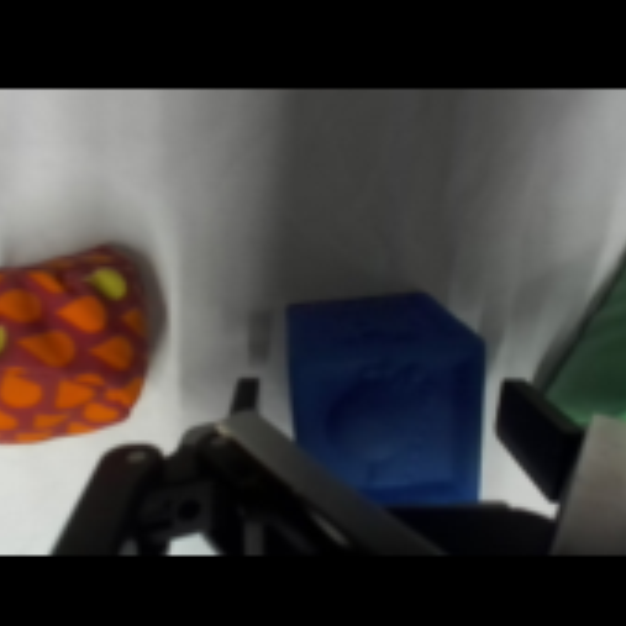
> In terms of depth, which comes first from the camera: the cube seen at x=383, y=394 or the spot at x=450, y=135? Answer in JSON.
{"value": "cube seen at x=383, y=394"}
> What is the distance between the camera and the spot at x=283, y=361 (cm)? Answer in JSON.
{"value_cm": 17.6}
> how far away is the spot at x=464, y=150 from the camera in this shot
(Unit: cm) Answer in JSON.
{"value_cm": 16.0}
